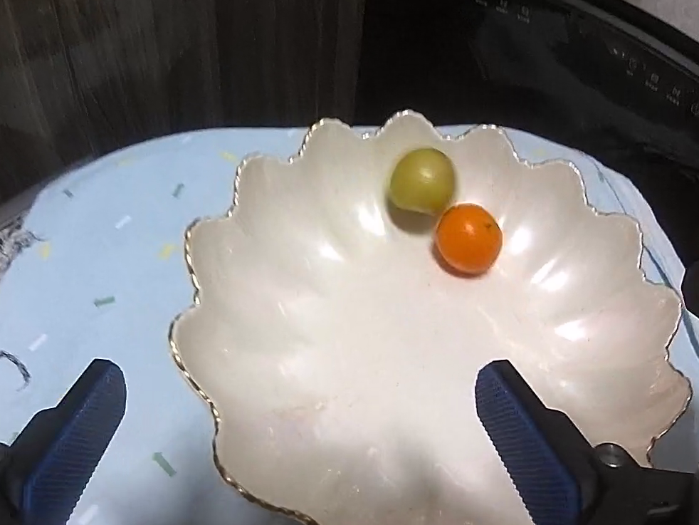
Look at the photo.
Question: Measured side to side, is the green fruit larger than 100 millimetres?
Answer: no

